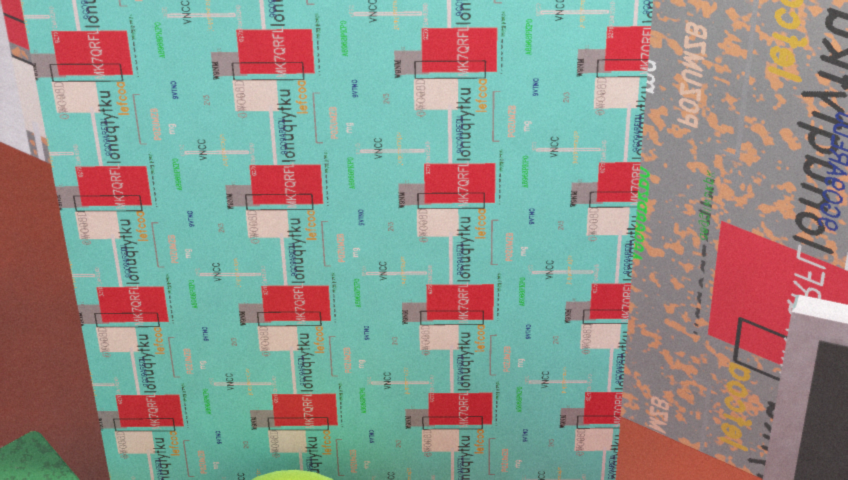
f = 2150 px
Operator: What distance separates the surface at x=394, y=207 from the camera?
A) 210.0 centimeters
B) 68.8 centimeters
C) 39.4 centimeters
D) 120.2 centimeters
Robot: B
Operator: What is the depth separation between the surface at x=280, y=359 and the surface at x=635, y=259, the farther of the two?
A) 16.1 centimeters
B) 27.2 centimeters
Robot: B
Operator: Depth-wise, the surface at x=629, y=387 or the surface at x=130, y=404: which comes first?
A) the surface at x=130, y=404
B) the surface at x=629, y=387
Robot: A
Operator: Determine whether the surface at x=783, y=384 is positioned at a distance of less than 100 centimeters from the camera.
A) No
B) Yes
Robot: B
